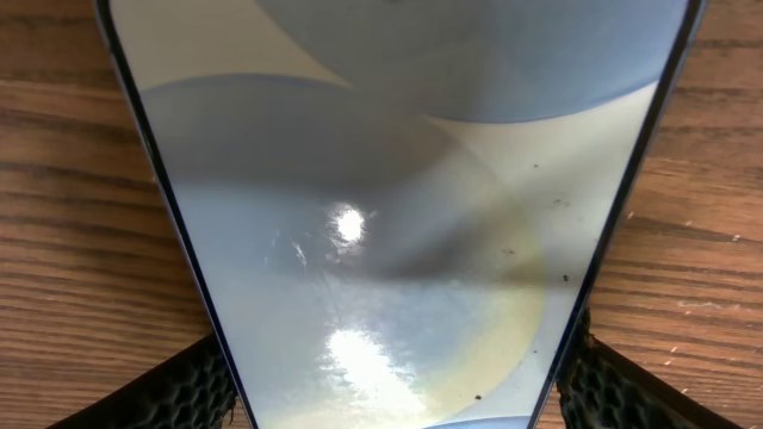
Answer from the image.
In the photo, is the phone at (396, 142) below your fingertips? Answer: No.
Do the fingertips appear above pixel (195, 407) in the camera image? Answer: Yes.
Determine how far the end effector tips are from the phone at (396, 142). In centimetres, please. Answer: 5.5 cm, roughly.
